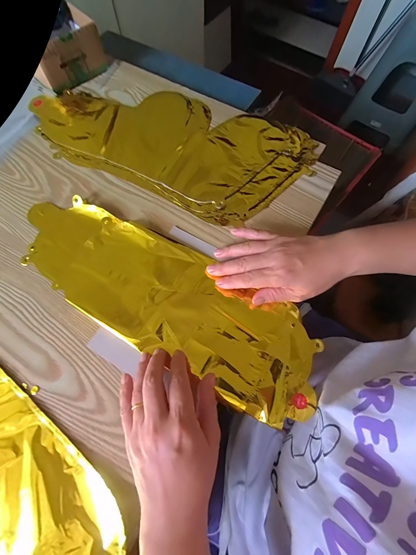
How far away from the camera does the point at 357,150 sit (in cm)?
83.3

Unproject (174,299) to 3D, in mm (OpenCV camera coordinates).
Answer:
(-42, 27, 307)

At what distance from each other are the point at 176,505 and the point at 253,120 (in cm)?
52.3

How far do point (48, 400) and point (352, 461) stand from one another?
303 mm

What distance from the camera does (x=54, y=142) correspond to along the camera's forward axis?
1.362 feet

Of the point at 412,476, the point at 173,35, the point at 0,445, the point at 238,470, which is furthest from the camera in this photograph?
the point at 173,35

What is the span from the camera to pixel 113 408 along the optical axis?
26.8 cm

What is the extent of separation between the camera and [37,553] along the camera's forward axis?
219 millimetres

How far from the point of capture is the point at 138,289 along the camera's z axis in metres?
0.311

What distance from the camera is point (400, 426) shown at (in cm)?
18.5

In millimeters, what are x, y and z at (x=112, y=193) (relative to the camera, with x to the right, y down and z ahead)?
(-147, -130, 376)

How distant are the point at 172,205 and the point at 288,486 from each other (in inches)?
14.04

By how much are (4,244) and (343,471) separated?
18.39 inches

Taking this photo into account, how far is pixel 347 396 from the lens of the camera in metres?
0.235

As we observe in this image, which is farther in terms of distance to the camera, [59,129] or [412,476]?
[59,129]

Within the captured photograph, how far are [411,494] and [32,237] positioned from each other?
1.566ft

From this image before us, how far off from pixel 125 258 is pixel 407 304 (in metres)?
0.655

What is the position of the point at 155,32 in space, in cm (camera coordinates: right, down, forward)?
(-24.1, -112.3, 111.5)

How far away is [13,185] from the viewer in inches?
15.12

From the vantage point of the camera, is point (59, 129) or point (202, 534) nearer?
point (202, 534)

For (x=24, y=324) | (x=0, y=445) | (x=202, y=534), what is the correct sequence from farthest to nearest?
1. (x=24, y=324)
2. (x=0, y=445)
3. (x=202, y=534)

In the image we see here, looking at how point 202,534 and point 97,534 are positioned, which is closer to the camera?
point 202,534

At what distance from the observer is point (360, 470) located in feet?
0.605
